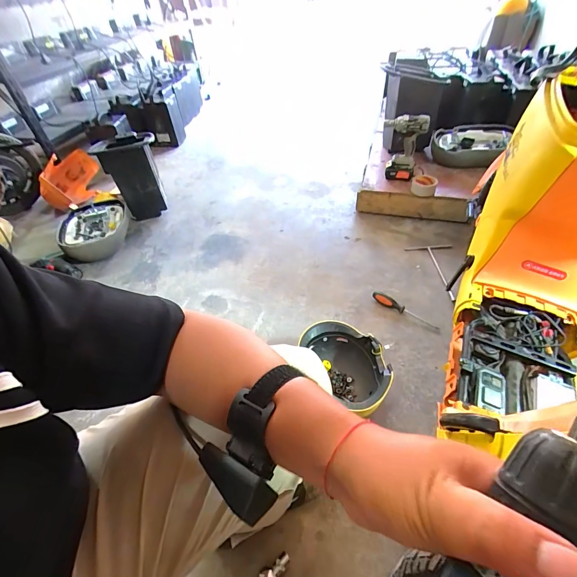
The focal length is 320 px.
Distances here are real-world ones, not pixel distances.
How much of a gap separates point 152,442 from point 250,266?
91.0 centimetres

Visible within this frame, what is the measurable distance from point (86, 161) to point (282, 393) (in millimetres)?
1888

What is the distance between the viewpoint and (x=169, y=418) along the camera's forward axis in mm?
337

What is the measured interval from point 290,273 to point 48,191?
1.117m

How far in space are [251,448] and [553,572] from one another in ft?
0.617

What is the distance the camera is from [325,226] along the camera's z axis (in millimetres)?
1373

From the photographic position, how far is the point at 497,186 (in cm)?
80.2

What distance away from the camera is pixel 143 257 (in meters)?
1.328

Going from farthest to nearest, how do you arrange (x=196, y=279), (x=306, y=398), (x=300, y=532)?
(x=196, y=279) → (x=300, y=532) → (x=306, y=398)

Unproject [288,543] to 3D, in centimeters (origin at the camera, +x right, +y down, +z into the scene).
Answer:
(0.0, 53.8, 67.9)

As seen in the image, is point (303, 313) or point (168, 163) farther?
point (168, 163)

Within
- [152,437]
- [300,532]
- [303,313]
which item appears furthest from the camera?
[303,313]

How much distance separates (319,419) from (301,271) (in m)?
0.965

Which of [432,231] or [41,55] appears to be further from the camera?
[41,55]

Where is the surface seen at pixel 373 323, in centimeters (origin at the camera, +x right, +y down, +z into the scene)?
(27.4, 11.3, 103.6)

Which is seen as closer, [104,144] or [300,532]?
[300,532]

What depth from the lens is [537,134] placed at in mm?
677

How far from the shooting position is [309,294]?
3.694 ft

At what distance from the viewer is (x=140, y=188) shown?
1450mm

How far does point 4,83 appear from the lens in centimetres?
151.4

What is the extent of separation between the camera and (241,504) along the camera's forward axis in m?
0.241

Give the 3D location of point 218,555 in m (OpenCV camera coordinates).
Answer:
(-0.142, 0.539, 0.652)

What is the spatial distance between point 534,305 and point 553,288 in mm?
52
